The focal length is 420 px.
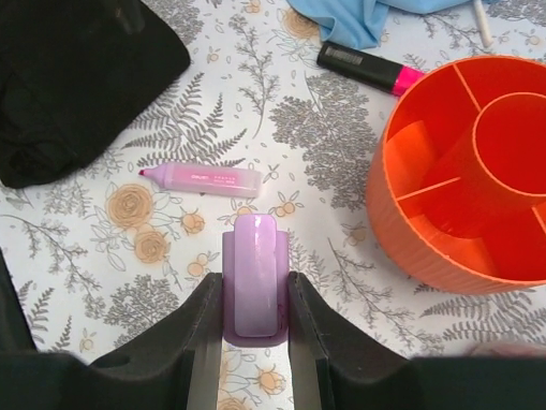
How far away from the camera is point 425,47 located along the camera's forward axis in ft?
1.30

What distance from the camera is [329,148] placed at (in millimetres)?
367

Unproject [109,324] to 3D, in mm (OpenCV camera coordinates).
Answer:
(-129, 95, 325)

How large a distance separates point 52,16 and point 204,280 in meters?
0.39

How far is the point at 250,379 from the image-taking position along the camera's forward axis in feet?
1.01

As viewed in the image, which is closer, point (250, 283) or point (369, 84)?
point (250, 283)

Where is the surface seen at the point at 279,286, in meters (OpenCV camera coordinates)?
(0.002, 0.027, 0.139)

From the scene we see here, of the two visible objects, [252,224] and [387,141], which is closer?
[252,224]

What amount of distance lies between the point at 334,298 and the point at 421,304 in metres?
0.07

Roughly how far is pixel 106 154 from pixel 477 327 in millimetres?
337

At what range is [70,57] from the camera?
1.261 feet

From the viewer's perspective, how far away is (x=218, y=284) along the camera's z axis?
126 millimetres

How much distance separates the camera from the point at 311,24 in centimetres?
40.8

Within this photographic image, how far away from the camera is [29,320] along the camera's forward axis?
327mm

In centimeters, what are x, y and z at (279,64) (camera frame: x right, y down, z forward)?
(0.6, -12.8, 39.4)

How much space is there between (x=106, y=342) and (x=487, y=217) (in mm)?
288

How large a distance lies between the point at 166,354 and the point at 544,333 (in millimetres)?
335

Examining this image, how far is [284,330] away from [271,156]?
0.799 ft

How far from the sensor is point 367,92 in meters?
0.38

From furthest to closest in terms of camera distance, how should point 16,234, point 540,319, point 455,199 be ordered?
point 16,234 → point 540,319 → point 455,199

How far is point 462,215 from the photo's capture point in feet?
0.91

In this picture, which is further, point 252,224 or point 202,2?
point 202,2

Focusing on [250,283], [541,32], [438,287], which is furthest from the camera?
[541,32]
